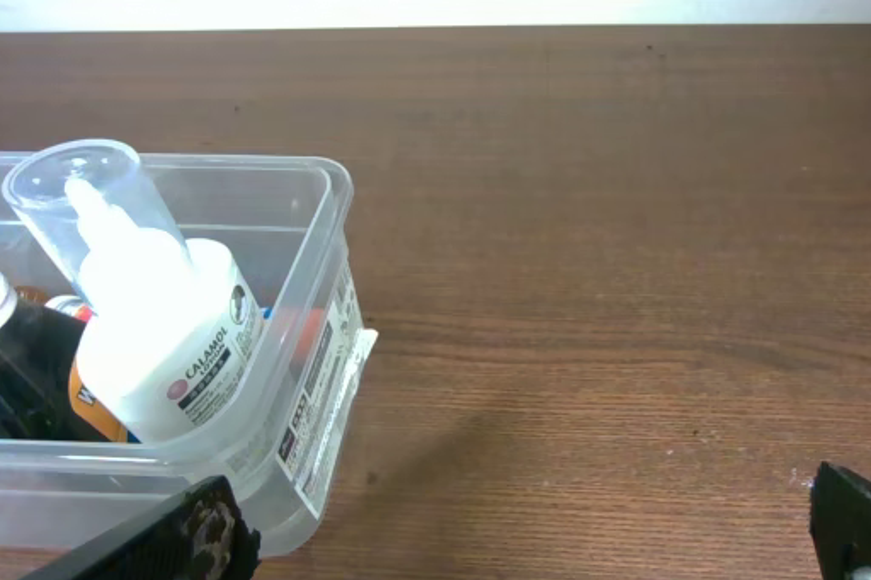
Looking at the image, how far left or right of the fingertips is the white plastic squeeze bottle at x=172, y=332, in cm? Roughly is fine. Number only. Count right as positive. -10
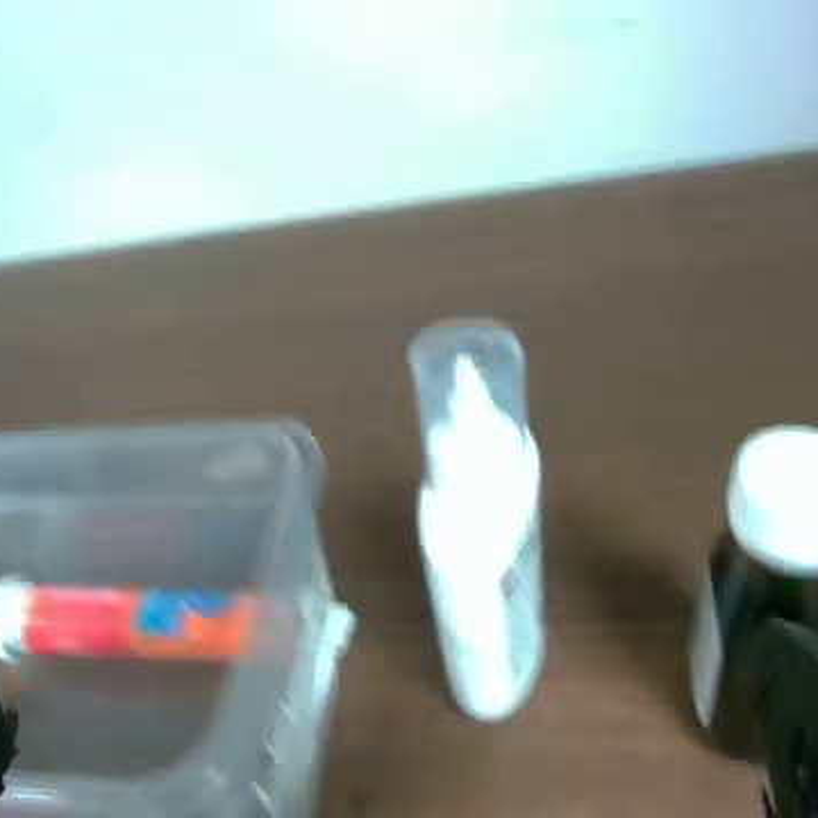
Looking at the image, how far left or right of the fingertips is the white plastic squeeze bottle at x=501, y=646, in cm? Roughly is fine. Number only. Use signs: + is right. +5
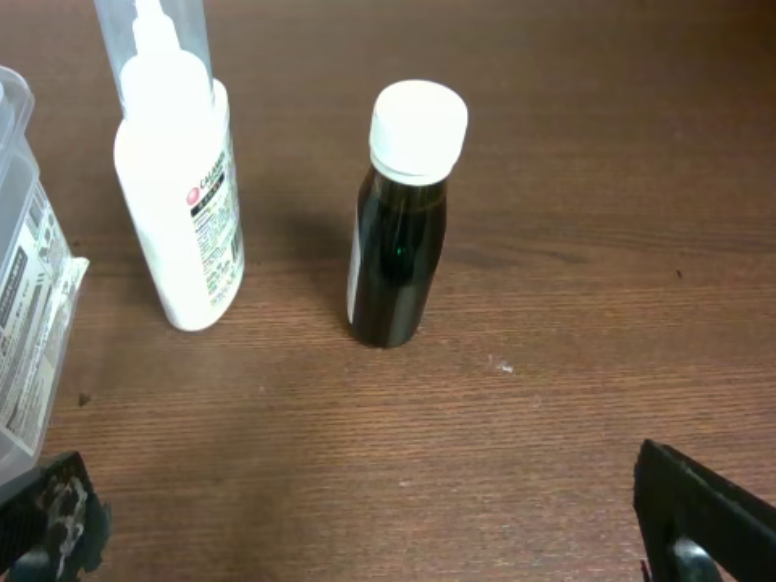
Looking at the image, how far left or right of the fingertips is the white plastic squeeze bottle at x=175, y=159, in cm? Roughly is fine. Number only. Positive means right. -5
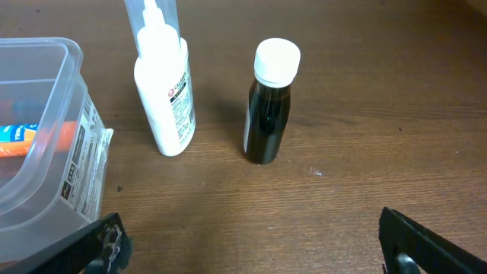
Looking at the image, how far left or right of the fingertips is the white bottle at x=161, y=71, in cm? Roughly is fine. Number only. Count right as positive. -5
